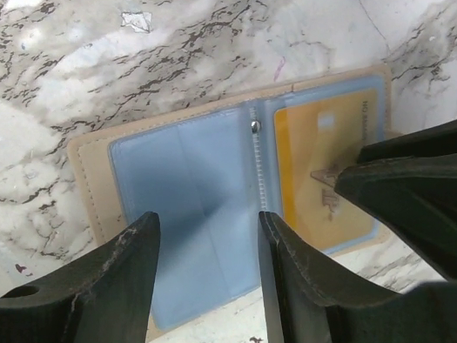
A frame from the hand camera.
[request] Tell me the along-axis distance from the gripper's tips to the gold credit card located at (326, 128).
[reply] 2.0 inches
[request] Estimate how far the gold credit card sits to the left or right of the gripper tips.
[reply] 2.2 inches right
